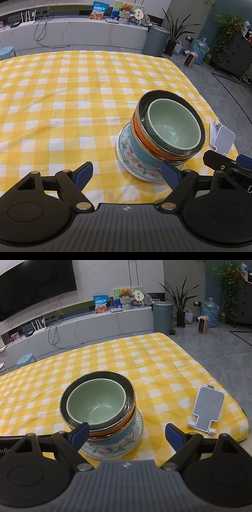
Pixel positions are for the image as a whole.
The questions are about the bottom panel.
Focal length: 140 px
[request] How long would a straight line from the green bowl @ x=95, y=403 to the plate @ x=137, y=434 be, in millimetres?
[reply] Around 100 mm.
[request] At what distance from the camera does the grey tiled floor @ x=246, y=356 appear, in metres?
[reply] About 1.202 m.
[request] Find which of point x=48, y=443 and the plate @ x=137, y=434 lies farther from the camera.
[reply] The plate @ x=137, y=434, it's more distant.
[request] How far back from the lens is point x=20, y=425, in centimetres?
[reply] Its depth is about 33.7 cm.
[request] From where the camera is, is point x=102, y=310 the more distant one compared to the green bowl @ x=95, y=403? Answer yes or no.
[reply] yes
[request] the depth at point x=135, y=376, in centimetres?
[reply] Roughly 44.6 cm.
